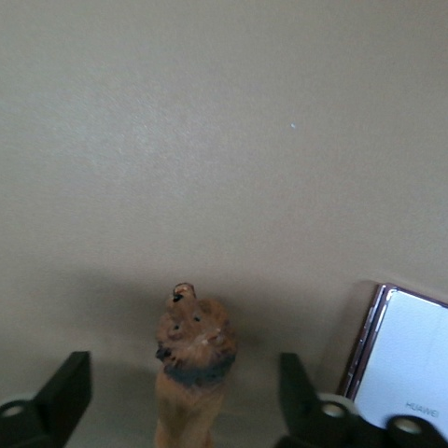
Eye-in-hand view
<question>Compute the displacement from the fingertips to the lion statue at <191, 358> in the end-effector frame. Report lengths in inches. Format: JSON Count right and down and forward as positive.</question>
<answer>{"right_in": 0.1, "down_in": -0.5, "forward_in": -0.8}</answer>
